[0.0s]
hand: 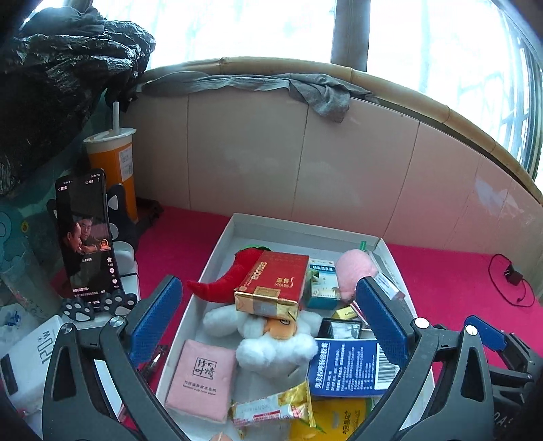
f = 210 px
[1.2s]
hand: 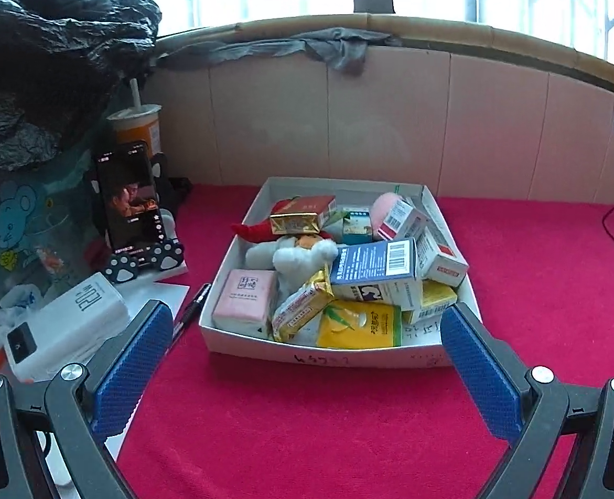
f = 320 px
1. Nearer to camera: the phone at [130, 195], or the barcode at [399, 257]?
The barcode.
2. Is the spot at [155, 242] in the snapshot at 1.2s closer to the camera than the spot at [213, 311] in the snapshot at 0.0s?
No.
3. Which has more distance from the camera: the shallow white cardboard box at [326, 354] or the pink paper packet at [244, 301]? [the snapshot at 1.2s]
The pink paper packet.
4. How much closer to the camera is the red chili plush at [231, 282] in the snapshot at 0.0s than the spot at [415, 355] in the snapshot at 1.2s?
0.038 m.
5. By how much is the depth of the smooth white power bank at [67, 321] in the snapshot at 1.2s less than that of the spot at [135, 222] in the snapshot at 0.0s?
0.064 m.
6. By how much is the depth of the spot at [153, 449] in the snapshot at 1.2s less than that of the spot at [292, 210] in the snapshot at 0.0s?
0.173 m.
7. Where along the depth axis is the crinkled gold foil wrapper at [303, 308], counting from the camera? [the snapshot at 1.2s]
0.280 m.
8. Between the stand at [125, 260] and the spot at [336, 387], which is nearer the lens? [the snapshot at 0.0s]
The spot at [336, 387].
